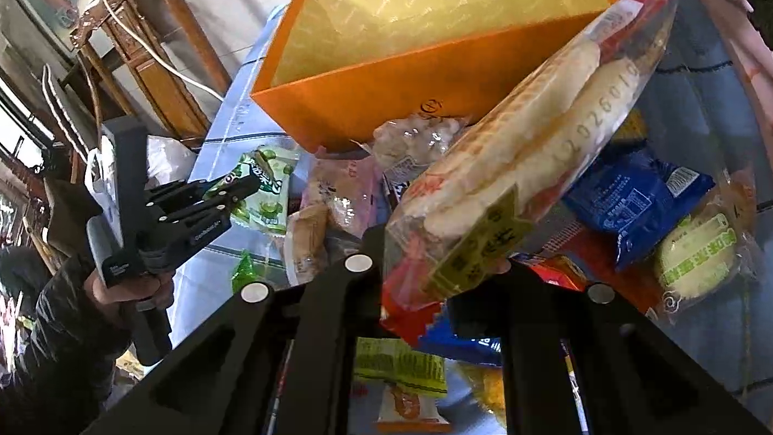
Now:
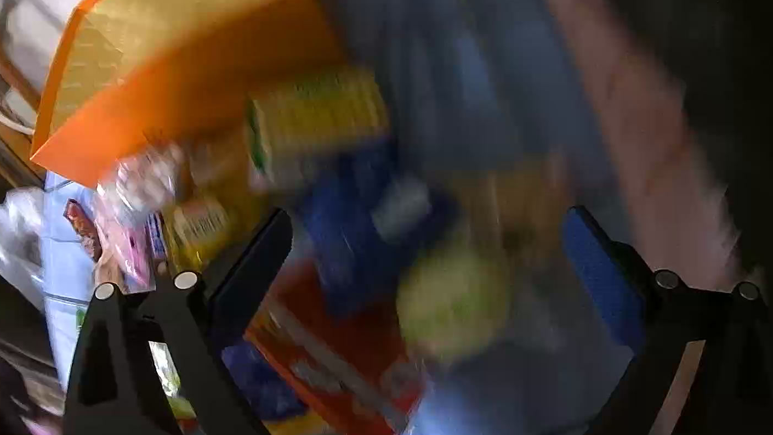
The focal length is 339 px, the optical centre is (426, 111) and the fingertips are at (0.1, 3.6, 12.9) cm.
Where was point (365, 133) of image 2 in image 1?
[631, 131]
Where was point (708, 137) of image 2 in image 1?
out of view
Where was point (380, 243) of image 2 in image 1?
[669, 197]
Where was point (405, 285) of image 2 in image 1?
[671, 239]
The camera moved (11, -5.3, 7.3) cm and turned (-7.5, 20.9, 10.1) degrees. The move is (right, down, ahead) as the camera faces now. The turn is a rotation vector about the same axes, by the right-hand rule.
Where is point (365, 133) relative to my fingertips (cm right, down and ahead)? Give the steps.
Match in image 1: (631, 131)
Lens distortion: too large to triangulate
Depth ≈ 21.6 cm
Right of the camera = (x − centre x) × depth ÷ focal length = (365 − 426) × 21.6 ÷ 339 = -3.9 cm
Down from the camera = (y − centre y) × depth ÷ focal length = (133 − 111) × 21.6 ÷ 339 = 1.4 cm
Offset = (right, down, depth) − fingertips = (-3.9, 1.4, 21.6) − (0.1, 3.6, 12.9) = (-4.0, -2.2, 8.7) cm
Between the fingers? no
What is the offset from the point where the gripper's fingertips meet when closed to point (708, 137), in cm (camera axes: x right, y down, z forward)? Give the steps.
Match in image 1: out of view, so can't triangulate
Depth ≈ 14.5 cm
Right of the camera ≈ 16.3 cm
Down from the camera ≈ 1.5 cm
Offset = (right, down, depth) − fingertips = (16.3, 1.5, 14.5) − (0.1, 3.6, 12.9) = (16.2, -2.1, 1.6) cm
Between the fingers? no
